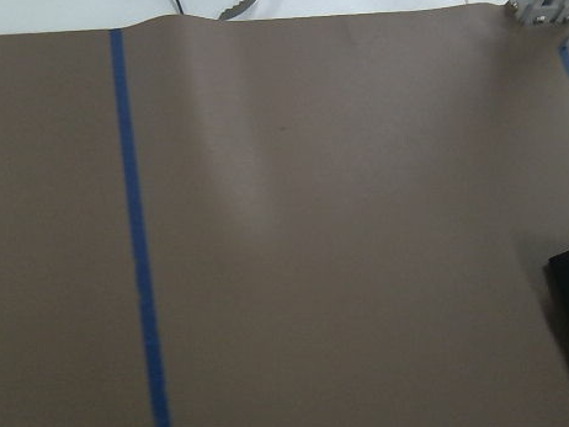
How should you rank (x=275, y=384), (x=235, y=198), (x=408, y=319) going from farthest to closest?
(x=235, y=198)
(x=408, y=319)
(x=275, y=384)

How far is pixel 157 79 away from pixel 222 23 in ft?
0.271

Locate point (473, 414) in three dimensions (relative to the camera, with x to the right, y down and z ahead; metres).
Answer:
(0.124, 0.132, 0.371)

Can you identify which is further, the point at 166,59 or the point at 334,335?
the point at 166,59

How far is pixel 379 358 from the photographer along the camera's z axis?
383 millimetres

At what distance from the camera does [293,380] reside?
0.373 m

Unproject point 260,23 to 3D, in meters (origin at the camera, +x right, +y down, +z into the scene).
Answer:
(-0.021, -0.168, 0.509)

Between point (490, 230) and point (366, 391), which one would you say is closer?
point (366, 391)

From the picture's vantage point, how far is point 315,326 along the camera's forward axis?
0.390m

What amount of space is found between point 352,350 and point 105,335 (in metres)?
0.162

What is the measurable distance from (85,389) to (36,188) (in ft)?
0.490

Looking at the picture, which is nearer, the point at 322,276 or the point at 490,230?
the point at 322,276

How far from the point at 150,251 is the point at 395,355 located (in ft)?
0.600

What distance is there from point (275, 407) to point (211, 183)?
0.168m

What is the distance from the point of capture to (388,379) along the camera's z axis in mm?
378

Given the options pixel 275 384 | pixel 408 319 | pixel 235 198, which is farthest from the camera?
pixel 235 198

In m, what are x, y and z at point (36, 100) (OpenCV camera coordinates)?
(-0.192, -0.088, 0.452)

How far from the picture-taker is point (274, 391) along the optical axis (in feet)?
1.210

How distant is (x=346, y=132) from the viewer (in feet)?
1.523

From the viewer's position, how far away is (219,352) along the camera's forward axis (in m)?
0.377

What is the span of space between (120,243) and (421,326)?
8.58 inches

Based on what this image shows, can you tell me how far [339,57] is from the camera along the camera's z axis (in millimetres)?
499

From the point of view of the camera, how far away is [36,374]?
36.3cm
